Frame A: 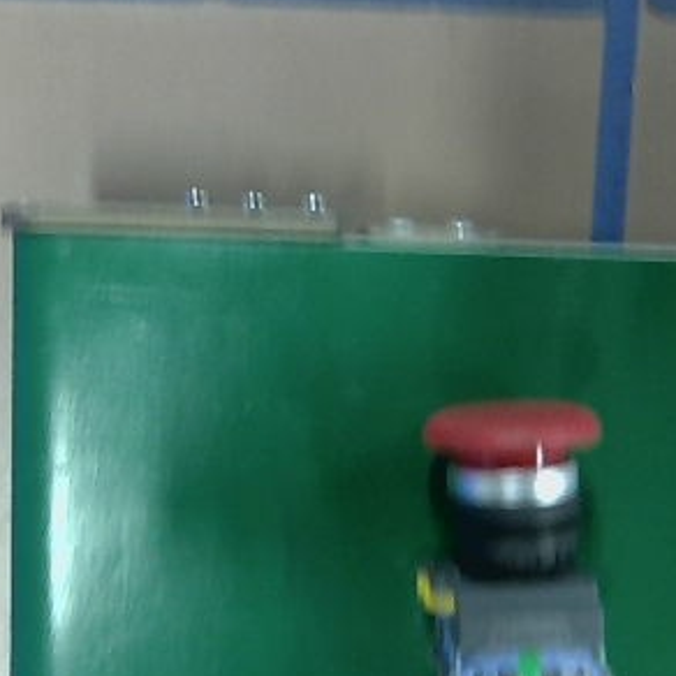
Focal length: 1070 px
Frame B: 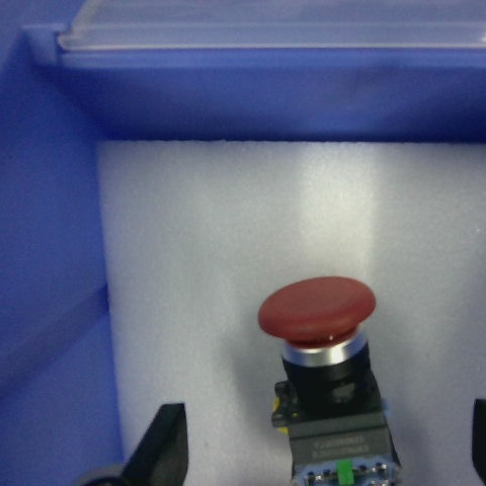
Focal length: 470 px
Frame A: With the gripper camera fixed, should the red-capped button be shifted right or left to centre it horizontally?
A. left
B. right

A

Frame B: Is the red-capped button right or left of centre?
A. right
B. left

A

